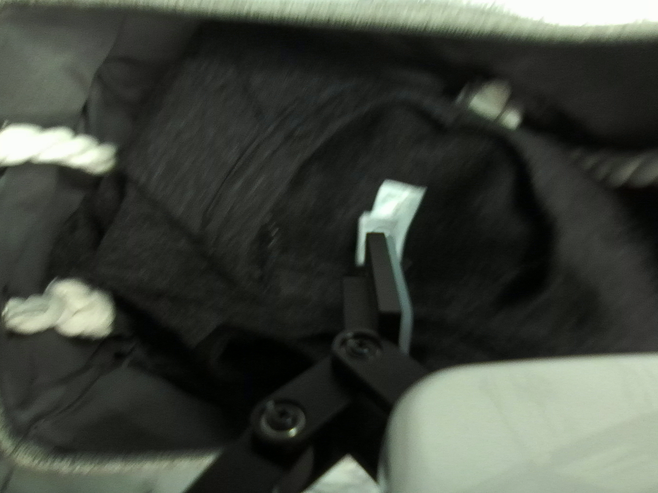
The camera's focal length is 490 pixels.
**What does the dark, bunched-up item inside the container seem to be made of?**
Soft fabric

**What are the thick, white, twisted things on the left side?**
Pieces of rope, likely a handle

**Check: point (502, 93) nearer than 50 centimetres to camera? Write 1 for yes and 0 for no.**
1

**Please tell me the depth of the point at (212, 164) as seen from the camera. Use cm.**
22.7 centimetres

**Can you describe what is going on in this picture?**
A gripper with black jointed fingers is reaching into a dark-lined container holding a bunched-up piece of dark fabric. A pale tag or strip is at the tips of the fingers, and white rope pieces show on the left side of the container. The image is somewhat blurry.

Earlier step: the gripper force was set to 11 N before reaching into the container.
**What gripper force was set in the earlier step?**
11 N

